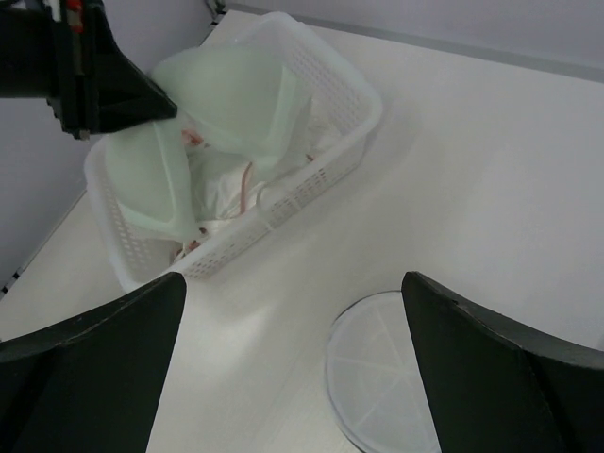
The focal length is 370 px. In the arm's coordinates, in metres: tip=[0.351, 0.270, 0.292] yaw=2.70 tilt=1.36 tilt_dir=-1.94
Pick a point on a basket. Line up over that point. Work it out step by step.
Basket: pixel (340, 123)
Where the gripper would land: (379, 363)
Error right in the picture ≈ -0.019 m
Error up in the picture ≈ 0.293 m
Picture right, in the arm's axes = (cos(yaw), sin(yaw)) = (cos(2.70), sin(2.70)) = (-0.904, 0.427)
Picture up, in the arm's axes = (-sin(yaw), cos(yaw)) = (-0.427, -0.904)
Move = error right × picture right + error up × picture up = -0.019 × (-0.904, 0.427) + 0.293 × (-0.427, -0.904) = (-0.108, -0.273) m
Goal = tip + move = (0.351, 0.270) + (-0.108, -0.273) = (0.243, -0.003) m
Distance to move = √((-0.108)² + (-0.273)²) = 0.294 m
Already lined up (within 0.02 m)? 0.294 ≥ 0.02, so no
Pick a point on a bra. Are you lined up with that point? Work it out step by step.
Bra: pixel (231, 99)
Where the gripper would land: (379, 363)
Error right in the picture ≈ -0.080 m
Error up in the picture ≈ 0.191 m
Picture right, in the arm's axes = (cos(yaw), sin(yaw)) = (cos(2.70), sin(2.70)) = (-0.904, 0.427)
Picture up, in the arm's axes = (-sin(yaw), cos(yaw)) = (-0.427, -0.904)
Move = error right × picture right + error up × picture up = -0.080 × (-0.904, 0.427) + 0.191 × (-0.427, -0.904) = (-0.009, -0.207) m
Goal = tip + move = (0.351, 0.270) + (-0.009, -0.207) = (0.342, 0.063) m
Distance to move = √((-0.009)² + (-0.207)²) = 0.207 m
Lined up (within 0.02 m)? 0.207 ≥ 0.02, so no
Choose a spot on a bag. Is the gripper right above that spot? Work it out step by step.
Bag: pixel (225, 184)
Where the gripper would land: (379, 363)
Error right in the picture ≈ -0.141 m
Error up in the picture ≈ 0.183 m
Picture right, in the arm's axes = (cos(yaw), sin(yaw)) = (cos(2.70), sin(2.70)) = (-0.904, 0.427)
Picture up, in the arm's axes = (-sin(yaw), cos(yaw)) = (-0.427, -0.904)
Move = error right × picture right + error up × picture up = -0.141 × (-0.904, 0.427) + 0.183 × (-0.427, -0.904) = (0.049, -0.226) m
Goal = tip + move = (0.351, 0.270) + (0.049, -0.226) = (0.400, 0.044) m
Distance to move = √(0.049² + (-0.226)²) = 0.231 m
Lined up (within 0.02 m)? 0.231 ≥ 0.02, so no
